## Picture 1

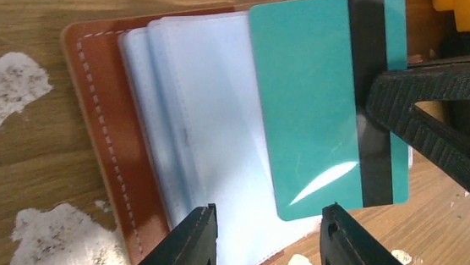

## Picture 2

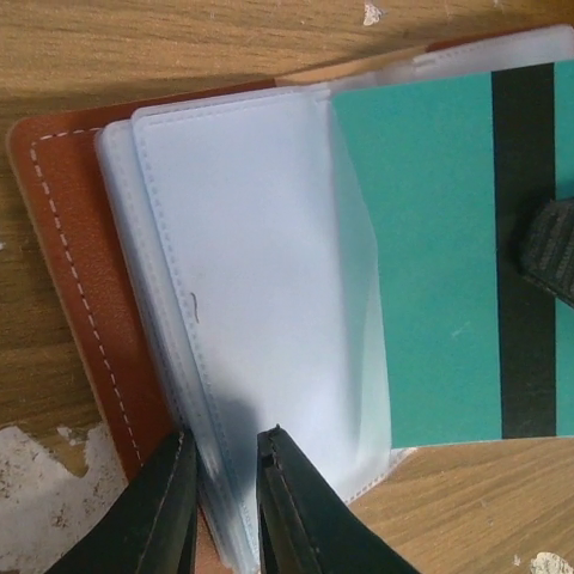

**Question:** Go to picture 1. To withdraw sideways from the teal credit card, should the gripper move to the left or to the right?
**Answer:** left

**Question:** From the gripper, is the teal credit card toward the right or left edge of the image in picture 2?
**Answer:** right

